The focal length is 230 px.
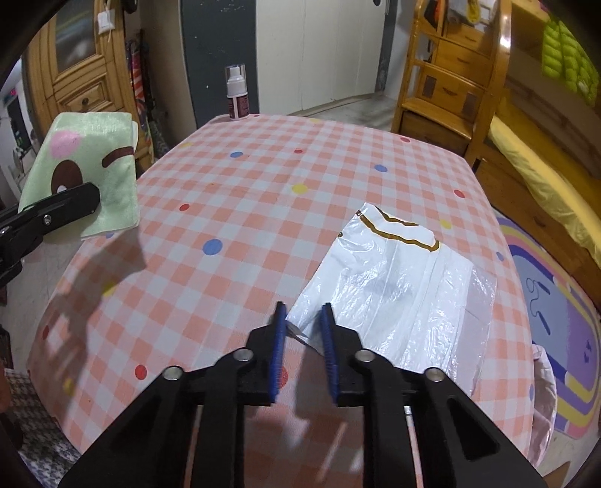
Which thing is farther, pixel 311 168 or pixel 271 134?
pixel 271 134

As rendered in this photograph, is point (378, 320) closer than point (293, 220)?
Yes

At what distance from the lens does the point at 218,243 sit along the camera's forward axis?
15.8 cm

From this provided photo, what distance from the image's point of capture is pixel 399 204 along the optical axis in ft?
0.631

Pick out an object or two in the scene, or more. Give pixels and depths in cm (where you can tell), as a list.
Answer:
- pink trash bag (542, 405)
- checked tablecloth (244, 195): 19.1 cm
- coloured rug (552, 300)
- flat white plastic bag (397, 285): 13.6 cm

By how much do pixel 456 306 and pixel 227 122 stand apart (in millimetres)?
379

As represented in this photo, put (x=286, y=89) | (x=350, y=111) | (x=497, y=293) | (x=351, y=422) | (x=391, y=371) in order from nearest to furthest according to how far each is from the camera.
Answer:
1. (x=391, y=371)
2. (x=351, y=422)
3. (x=497, y=293)
4. (x=286, y=89)
5. (x=350, y=111)

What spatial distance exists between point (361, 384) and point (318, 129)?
0.309m

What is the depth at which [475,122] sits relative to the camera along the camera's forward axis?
0.846 metres

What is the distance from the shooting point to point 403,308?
5.01 inches

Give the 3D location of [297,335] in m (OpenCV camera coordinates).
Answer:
(-0.003, 0.043, 0.121)

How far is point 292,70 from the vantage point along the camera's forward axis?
1.015m

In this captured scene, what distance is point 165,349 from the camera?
11.0 cm

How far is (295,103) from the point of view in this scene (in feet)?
4.005

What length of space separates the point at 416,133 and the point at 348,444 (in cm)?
140.1

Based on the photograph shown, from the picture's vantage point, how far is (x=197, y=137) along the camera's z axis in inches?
10.95

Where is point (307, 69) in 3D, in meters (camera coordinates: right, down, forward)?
(0.020, -1.143, 1.085)

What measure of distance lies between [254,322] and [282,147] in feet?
0.671
